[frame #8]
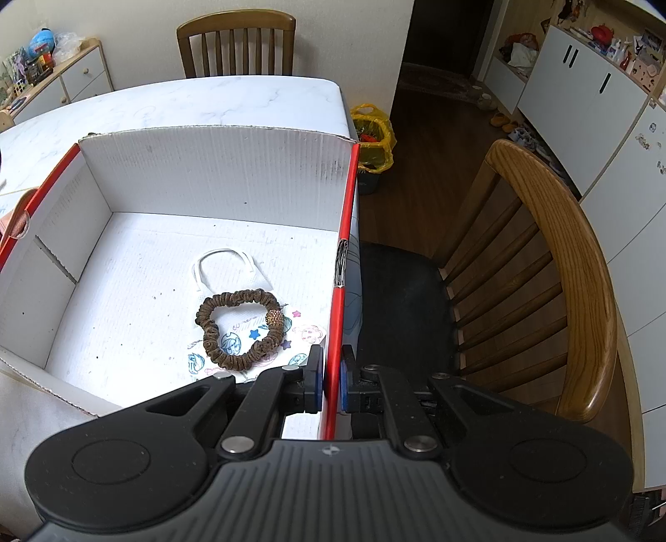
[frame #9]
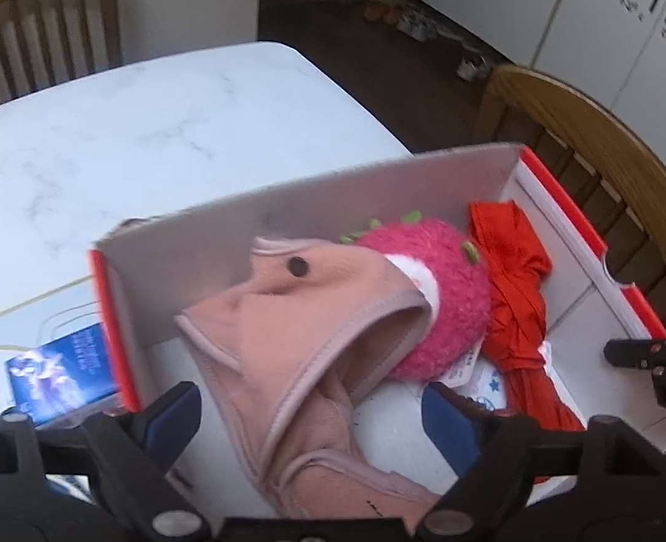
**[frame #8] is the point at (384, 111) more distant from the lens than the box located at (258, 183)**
Yes

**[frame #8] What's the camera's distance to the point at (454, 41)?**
163.5 cm

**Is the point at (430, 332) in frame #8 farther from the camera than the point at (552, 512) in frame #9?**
Yes

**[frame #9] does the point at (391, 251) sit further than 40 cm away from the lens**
No

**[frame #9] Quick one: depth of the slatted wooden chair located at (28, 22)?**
74.5 cm

